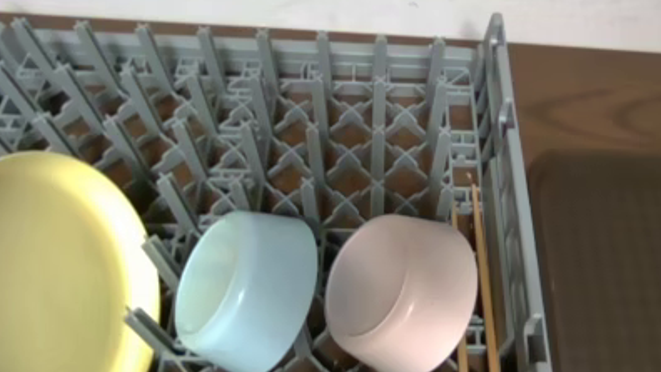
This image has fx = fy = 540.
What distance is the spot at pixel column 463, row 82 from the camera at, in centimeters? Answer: Around 55.5 centimeters.
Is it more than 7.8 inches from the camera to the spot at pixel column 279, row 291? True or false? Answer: true
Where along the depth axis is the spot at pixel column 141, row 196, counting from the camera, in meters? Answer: 0.511 meters, roughly.
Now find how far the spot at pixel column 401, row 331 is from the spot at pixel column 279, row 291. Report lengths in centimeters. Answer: Roughly 8.1 centimeters.
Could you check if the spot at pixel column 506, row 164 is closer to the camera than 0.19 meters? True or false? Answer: false
